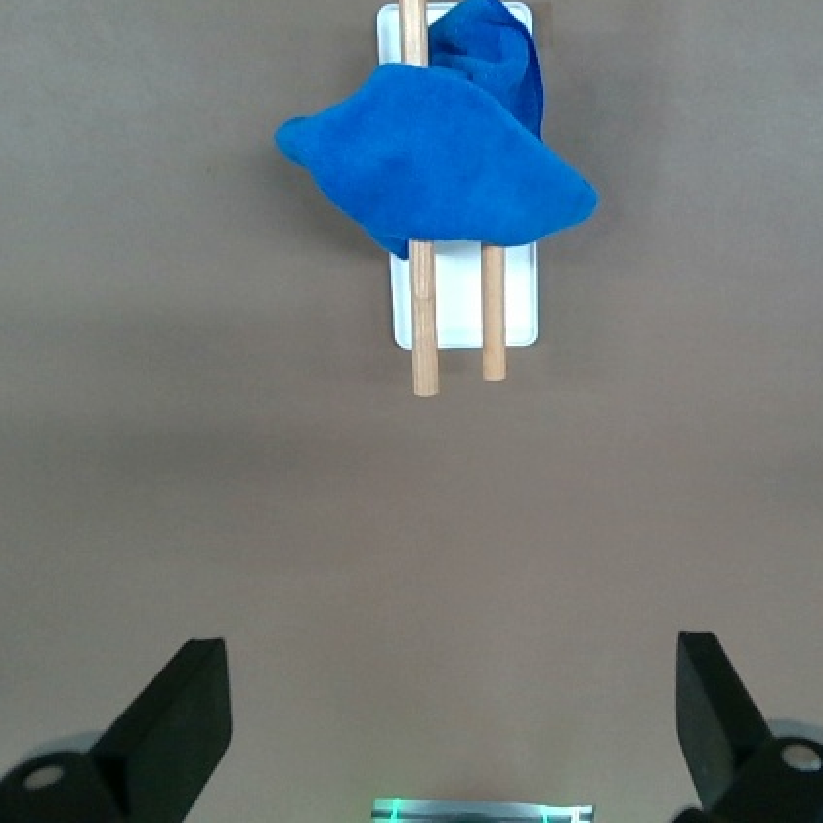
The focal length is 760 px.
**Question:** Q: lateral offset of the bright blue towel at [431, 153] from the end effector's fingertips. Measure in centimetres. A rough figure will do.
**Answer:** Estimate: 3 centimetres to the left.

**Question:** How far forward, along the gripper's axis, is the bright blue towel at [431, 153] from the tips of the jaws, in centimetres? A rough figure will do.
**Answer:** 25 centimetres forward.

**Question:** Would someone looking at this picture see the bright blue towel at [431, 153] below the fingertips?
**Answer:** No.

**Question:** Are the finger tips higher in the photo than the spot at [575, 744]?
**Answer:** Yes.

